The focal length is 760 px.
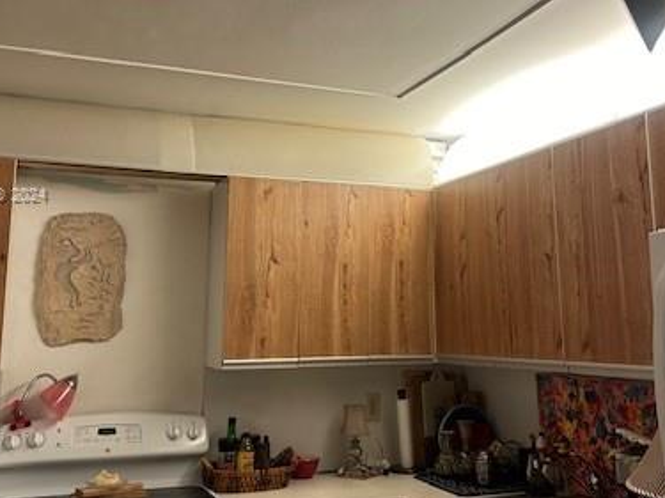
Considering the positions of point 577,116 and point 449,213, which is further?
point 449,213

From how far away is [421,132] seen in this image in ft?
11.5

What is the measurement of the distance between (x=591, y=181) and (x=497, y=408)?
1360 mm

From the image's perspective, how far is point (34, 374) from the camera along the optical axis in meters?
3.10

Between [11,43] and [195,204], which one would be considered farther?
[195,204]

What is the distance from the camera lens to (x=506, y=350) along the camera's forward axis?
281 centimetres

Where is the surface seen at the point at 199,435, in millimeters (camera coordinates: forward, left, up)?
(3184, 539, -756)

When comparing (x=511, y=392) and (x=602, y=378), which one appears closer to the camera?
(x=602, y=378)

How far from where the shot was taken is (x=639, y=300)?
2137mm

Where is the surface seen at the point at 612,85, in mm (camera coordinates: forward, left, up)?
(2489, -949, 552)

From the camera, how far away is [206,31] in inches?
89.8

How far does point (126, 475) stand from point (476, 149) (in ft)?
6.61

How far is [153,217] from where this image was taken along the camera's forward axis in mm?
3337

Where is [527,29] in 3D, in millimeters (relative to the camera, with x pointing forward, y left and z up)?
(2285, -606, 683)

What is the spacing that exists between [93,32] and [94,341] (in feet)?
4.55

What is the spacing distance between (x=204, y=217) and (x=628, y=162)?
74.7 inches

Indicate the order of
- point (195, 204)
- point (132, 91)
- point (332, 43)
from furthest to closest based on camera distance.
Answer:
point (195, 204), point (132, 91), point (332, 43)

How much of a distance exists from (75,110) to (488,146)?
174cm

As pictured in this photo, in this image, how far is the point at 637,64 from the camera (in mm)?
2376

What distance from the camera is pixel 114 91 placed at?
289cm

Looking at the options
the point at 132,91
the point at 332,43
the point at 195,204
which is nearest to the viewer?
the point at 332,43

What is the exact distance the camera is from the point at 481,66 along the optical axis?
2609mm

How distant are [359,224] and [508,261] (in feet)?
2.42
